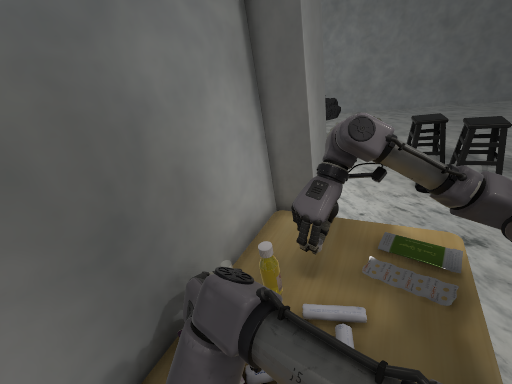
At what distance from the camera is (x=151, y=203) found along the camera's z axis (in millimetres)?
400

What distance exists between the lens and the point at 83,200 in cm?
31.1

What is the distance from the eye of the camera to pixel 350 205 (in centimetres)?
210.6

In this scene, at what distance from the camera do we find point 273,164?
753 millimetres

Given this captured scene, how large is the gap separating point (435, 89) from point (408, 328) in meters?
5.544

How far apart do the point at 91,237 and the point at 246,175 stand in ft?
1.296

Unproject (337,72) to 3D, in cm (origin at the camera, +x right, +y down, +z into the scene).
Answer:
(174.0, -255.1, 510.2)

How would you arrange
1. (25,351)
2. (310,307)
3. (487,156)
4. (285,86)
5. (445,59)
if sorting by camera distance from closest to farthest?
1. (25,351)
2. (310,307)
3. (285,86)
4. (487,156)
5. (445,59)

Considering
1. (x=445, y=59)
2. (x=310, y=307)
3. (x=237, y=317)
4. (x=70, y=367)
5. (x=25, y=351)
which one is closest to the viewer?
(x=237, y=317)

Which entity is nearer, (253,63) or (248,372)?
(248,372)

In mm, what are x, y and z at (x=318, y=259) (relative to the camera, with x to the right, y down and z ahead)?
(154, 166, 589)

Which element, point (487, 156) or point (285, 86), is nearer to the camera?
point (285, 86)

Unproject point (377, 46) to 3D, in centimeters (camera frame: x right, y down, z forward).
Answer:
(232.9, -278.9, 458.0)

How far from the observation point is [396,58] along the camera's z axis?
14.863 ft

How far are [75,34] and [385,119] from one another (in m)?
4.958

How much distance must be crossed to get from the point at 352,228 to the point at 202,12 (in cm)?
62.1

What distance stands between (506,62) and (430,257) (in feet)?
18.012

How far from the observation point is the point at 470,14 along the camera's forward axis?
151.02 inches

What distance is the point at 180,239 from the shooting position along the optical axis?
18.19 inches

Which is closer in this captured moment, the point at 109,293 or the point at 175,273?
the point at 109,293

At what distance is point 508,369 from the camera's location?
36.50 inches

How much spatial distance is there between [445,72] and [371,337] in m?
5.585

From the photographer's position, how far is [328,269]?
1.824ft
